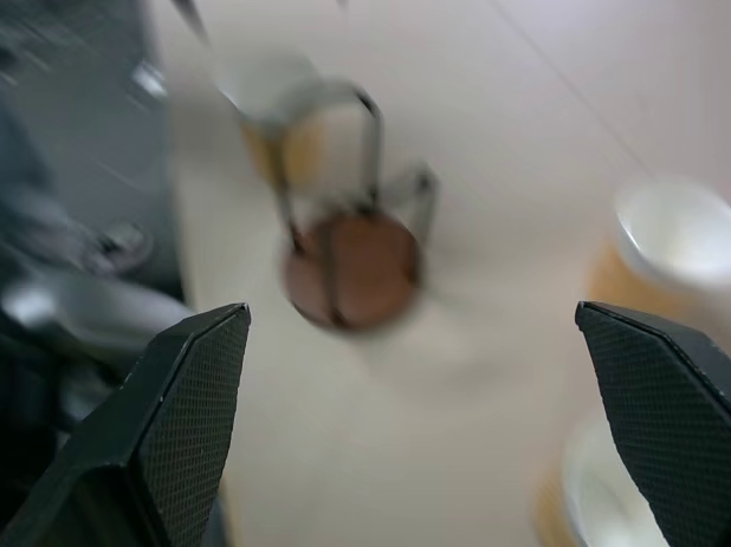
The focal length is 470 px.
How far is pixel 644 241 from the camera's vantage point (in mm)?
263

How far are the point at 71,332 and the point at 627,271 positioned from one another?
0.448 m

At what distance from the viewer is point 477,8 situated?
21.15 inches

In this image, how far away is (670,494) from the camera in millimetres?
72

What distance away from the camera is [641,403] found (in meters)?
0.080

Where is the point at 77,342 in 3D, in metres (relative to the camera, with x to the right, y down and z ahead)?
(-0.263, 0.063, 0.420)

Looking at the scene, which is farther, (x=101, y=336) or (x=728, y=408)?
(x=101, y=336)

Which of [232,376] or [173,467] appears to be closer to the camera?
[173,467]

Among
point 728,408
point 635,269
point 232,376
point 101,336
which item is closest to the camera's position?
point 728,408

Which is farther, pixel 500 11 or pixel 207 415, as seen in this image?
pixel 500 11

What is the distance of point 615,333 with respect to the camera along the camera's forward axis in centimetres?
8.9

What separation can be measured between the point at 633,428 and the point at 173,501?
0.077 metres

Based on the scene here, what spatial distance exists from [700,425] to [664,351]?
0.012 metres

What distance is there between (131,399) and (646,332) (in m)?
0.082

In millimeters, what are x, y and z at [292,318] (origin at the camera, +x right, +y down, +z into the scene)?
(-50, 31, 321)

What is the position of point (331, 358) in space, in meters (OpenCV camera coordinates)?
(-0.022, 0.056, 0.306)

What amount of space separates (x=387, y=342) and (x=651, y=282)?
163 mm

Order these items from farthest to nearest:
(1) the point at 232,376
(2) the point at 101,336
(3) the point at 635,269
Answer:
(2) the point at 101,336
(3) the point at 635,269
(1) the point at 232,376

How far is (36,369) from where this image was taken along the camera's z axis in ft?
1.237

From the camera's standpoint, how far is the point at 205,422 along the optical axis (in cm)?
7.6

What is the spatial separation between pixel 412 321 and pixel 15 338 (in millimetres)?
344

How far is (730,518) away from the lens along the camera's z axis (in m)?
0.061

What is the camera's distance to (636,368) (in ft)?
0.266
